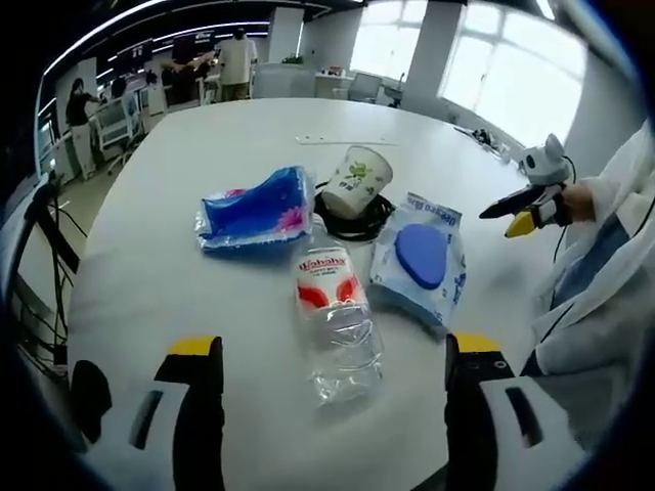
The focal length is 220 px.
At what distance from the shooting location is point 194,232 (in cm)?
23.0

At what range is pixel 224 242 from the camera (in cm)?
20.3

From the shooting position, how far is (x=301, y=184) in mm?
199

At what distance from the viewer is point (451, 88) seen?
6.365 ft

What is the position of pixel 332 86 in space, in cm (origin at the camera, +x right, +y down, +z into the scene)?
(-4.1, -252.2, 282.5)

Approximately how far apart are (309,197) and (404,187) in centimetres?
24.7

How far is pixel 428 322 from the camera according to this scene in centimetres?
18.7

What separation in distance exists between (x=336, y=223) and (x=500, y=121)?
2.626 meters

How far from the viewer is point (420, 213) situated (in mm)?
317

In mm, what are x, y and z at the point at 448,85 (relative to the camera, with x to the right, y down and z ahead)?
(1484, -2045, 1953)

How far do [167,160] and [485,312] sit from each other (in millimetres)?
636

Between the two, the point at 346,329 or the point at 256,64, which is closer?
the point at 346,329

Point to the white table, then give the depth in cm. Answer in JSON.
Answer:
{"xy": [205, 298], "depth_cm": 17.9}

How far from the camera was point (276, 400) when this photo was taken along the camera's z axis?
0.435 feet

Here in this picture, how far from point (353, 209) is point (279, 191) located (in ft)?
0.293

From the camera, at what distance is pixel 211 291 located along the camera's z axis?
0.611ft

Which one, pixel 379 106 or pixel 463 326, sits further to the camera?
pixel 379 106

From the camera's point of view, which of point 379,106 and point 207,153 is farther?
point 379,106
